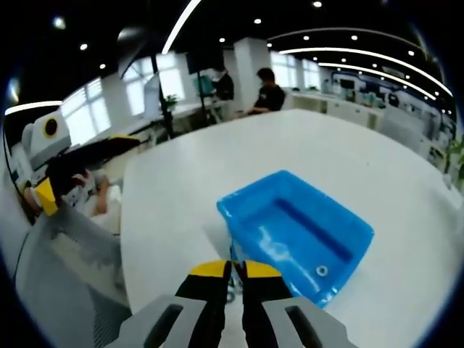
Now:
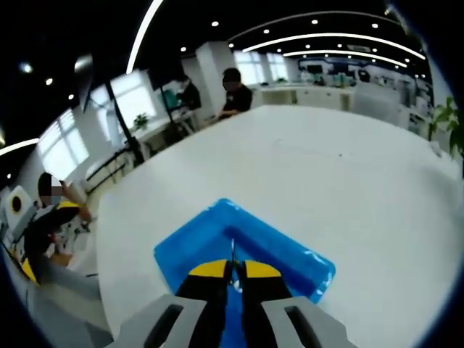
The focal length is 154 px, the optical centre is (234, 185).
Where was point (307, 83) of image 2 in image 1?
[337, 96]
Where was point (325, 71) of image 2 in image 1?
[356, 88]
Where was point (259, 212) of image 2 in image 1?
hidden
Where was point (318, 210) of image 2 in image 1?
[349, 200]
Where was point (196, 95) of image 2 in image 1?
[231, 86]
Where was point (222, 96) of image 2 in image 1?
[255, 93]
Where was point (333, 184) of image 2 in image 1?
[360, 184]
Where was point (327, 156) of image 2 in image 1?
[355, 162]
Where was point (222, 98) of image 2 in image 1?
[254, 95]
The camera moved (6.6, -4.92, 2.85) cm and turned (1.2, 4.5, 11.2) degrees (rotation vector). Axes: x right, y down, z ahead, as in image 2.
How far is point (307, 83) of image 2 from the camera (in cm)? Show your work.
In image 1: (337, 96)
Lens distortion: too large to triangulate
Depth ≈ 380.9 cm
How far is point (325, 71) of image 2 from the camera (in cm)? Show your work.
In image 1: (356, 88)
Lens distortion: too large to triangulate
Depth ≈ 314.6 cm
